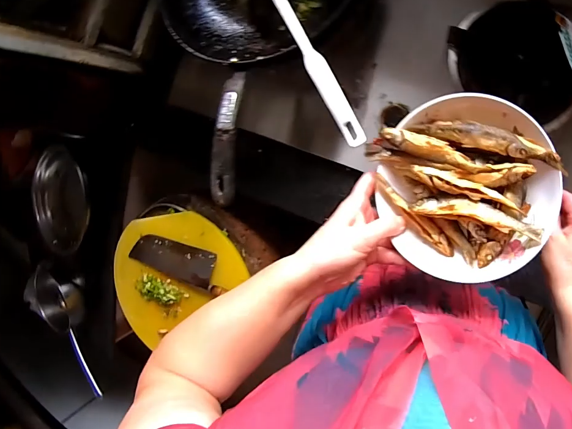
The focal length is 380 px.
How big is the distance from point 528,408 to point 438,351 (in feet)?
0.26

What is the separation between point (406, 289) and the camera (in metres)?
0.42

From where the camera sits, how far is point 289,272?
0.35 metres

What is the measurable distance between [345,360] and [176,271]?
55.3 cm

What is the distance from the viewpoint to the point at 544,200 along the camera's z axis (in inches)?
11.63

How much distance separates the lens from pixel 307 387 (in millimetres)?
248

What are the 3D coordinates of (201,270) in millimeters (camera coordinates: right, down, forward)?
(-169, 108, 724)

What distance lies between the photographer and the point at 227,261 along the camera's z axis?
0.71 meters

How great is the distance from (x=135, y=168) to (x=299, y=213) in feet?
1.28

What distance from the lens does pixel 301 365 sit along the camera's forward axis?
0.28 meters

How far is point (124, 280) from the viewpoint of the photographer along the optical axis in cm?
80.9

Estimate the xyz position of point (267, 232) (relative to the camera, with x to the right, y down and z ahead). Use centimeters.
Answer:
(-3.7, 3.6, 74.9)

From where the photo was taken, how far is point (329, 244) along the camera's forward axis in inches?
13.85

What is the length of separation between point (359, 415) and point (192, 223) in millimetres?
571

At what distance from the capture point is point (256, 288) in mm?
357

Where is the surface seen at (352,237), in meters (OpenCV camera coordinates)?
(0.061, 0.021, 0.348)
